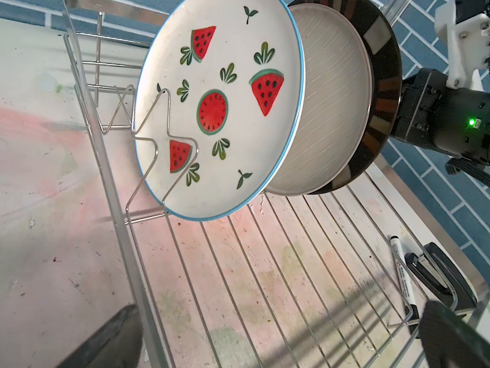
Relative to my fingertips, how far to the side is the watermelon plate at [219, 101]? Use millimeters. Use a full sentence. The lateral shift required before the jaws line up with the watermelon plate at [219, 101] is 53 mm left.
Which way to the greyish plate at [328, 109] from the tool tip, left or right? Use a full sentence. The lateral correction needed for the greyish plate at [328, 109] is to the right.
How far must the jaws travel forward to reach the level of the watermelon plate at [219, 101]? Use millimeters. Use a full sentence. Along the tool axis, the watermelon plate at [219, 101] sits beyond the tool tip by 196 mm.
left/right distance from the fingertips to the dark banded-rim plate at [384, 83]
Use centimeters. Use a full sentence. The horizontal offset in the image from the tool tip to the dark banded-rim plate at [384, 83] is 10.3 cm right.
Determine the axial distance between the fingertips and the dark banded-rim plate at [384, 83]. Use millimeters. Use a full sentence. Measured along the approach axis, the fingertips are short of the dark banded-rim plate at [384, 83] by 209 mm.
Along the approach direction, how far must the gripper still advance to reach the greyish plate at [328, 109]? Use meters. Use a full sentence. In the pointing direction, the distance still to close between the jaws and the greyish plate at [328, 109] is 0.221 m.
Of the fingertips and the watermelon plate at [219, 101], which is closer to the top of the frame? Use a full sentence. The watermelon plate at [219, 101] is nearer the top of the frame than the fingertips.
